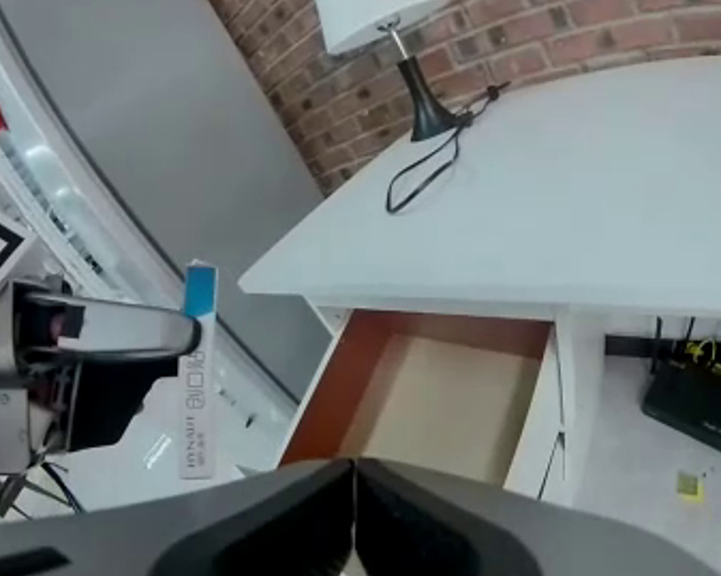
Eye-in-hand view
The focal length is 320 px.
Is the distance from the camera to the wooden drawer at pixel x=443, y=397 greater than the distance to the point at x=379, y=343? Format: JSON
Answer:
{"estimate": false}
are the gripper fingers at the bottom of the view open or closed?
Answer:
closed, or nearly so
Straight-line distance, the point at x=129, y=46 to the point at x=217, y=161 in cm? Format: JSON
Answer:
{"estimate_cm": 35.2}
Which is closer to the camera if you compare the point at x=441, y=448 and the point at x=217, y=161? Format: JSON
Answer:
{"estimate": "point at x=441, y=448"}
Any idea how far the point at x=161, y=65 is from the wooden drawer at pixel x=443, y=397 in cm? Format: JSON
Answer:
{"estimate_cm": 91.1}
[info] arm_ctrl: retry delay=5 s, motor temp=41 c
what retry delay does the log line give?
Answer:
5 s
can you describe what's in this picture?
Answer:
a wrist camera view of a white desk with a lamp on top and an empty drawer pulled out, next to a brick wall, with part of a robot arm and a long white and blue box at the left.
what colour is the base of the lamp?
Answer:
black
